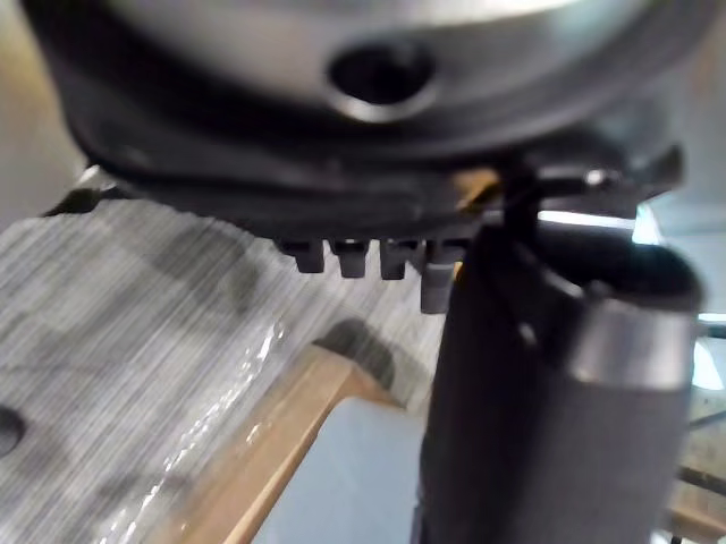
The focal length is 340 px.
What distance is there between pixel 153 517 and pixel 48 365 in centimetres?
30.4

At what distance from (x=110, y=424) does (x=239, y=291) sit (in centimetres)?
29.3

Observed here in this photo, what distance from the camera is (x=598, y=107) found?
45 millimetres

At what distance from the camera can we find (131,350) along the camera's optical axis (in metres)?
0.56

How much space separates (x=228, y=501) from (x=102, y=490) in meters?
0.25

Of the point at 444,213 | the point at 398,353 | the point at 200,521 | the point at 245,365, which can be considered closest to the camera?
the point at 444,213

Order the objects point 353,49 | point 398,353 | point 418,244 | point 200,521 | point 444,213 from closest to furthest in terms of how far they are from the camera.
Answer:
point 353,49, point 444,213, point 418,244, point 200,521, point 398,353

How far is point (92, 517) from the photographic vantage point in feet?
1.78

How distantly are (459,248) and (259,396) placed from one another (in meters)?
0.62

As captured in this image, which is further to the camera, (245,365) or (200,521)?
(245,365)

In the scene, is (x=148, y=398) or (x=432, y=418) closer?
(x=432, y=418)

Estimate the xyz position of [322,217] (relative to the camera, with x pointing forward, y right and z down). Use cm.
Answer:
(6.9, -1.2, -1.5)

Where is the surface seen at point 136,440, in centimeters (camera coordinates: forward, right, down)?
(57.2, -41.3, 25.5)

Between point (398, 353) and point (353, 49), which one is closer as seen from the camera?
point (353, 49)

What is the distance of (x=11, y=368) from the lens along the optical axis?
1.560 ft

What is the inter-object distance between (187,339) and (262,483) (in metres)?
0.29

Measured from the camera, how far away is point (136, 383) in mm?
565

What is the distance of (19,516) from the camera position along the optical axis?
486 mm

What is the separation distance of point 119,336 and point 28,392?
0.14 metres

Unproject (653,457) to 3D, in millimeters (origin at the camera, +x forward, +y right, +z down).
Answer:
(45, 37, 23)

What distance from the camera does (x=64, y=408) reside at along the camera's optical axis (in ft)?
1.68

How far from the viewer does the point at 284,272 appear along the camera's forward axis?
27.28 inches

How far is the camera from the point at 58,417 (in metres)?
0.51
